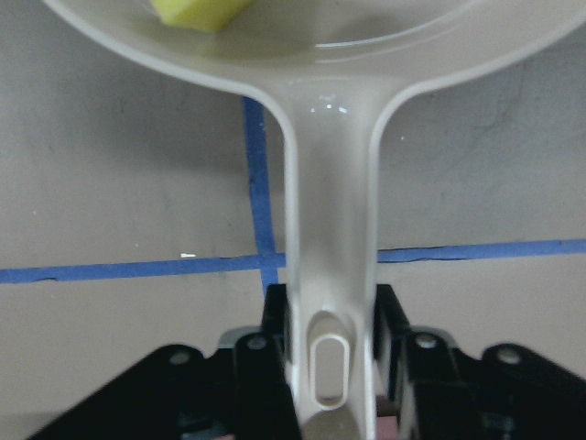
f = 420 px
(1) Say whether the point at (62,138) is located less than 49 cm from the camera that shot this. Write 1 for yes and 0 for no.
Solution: 1
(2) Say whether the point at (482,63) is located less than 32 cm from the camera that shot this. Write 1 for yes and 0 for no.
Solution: 1
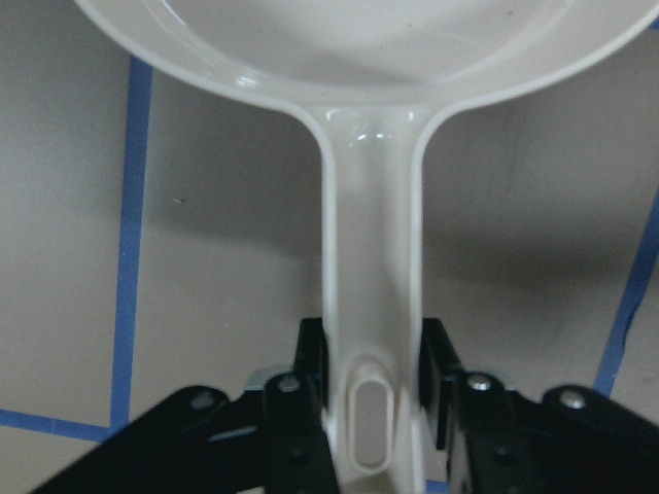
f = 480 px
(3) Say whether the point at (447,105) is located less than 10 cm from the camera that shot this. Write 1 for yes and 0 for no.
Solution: 0
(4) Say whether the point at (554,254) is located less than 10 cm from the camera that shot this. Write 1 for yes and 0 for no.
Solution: 0
